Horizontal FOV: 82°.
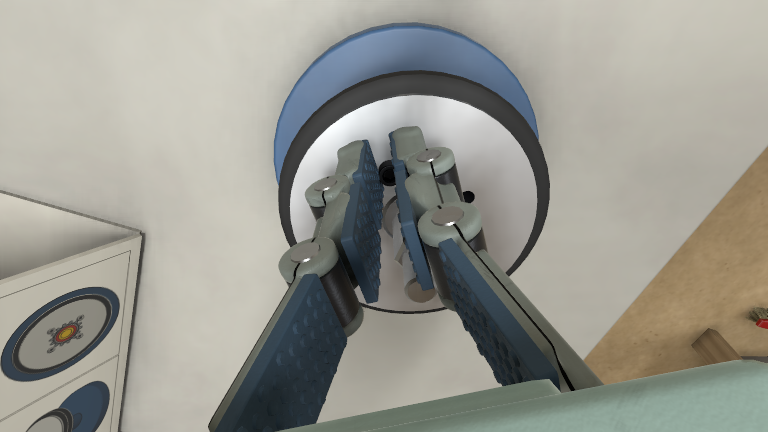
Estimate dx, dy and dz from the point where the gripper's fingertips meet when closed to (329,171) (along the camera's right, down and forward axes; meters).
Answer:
(-0.025, -0.006, 0.021)

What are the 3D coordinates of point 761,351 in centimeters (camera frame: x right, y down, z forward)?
(133.2, 47.8, 156.3)

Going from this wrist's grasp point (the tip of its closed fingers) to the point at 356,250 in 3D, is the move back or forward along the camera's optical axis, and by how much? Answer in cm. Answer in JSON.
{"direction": "back", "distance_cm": 5.0}

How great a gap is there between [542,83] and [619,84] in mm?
43

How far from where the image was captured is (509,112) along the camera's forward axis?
0.182 meters

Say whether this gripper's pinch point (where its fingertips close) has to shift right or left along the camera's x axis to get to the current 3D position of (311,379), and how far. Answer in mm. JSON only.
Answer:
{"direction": "left", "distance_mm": 18}

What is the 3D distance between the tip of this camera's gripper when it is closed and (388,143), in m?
0.022

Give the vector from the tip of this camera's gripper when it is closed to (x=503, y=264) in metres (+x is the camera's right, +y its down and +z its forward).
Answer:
(0.057, 0.037, 0.046)

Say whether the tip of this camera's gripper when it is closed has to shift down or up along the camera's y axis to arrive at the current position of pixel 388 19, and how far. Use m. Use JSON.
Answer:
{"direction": "up", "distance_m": 0.088}

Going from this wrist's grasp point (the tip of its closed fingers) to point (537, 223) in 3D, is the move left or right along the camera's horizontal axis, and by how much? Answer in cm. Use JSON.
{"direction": "right", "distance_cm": 7.1}

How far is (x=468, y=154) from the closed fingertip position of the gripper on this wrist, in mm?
41

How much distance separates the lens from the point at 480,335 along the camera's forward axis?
96 millimetres

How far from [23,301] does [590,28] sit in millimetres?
335

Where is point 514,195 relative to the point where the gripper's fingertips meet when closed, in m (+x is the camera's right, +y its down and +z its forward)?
(0.057, 0.004, 0.027)

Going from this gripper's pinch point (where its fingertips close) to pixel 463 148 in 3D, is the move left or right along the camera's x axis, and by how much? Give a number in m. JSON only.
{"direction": "right", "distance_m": 0.032}

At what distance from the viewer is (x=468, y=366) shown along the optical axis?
14.06 inches

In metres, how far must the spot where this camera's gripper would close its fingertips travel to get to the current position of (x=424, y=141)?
0.023

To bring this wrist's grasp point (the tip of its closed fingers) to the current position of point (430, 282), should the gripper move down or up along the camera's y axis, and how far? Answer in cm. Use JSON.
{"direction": "down", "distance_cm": 3.2}

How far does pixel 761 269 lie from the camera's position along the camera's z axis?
1.384 metres

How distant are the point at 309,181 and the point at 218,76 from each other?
9.8 cm
